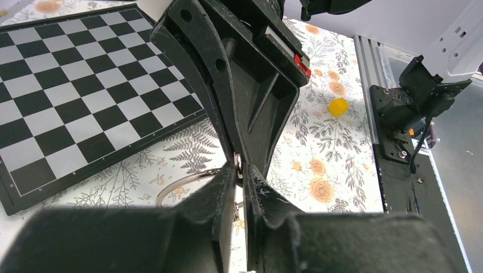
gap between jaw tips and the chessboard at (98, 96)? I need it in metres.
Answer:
0.310
